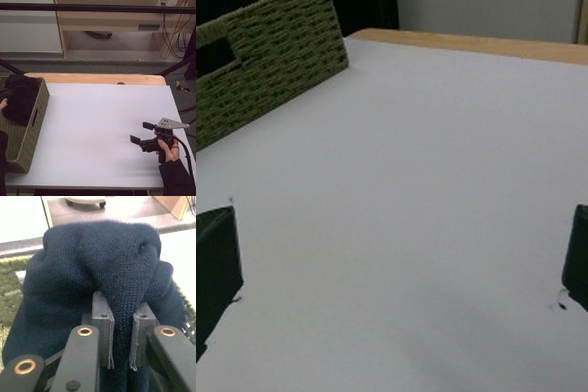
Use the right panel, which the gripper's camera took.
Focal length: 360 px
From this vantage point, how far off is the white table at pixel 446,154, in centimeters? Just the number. 30.8
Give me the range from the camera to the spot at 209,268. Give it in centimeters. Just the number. 7.3
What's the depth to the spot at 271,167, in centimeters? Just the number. 34.8
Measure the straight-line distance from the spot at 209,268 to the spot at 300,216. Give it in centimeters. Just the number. 21.3
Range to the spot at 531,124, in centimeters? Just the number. 31.6
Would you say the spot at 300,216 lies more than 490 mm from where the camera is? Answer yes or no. No
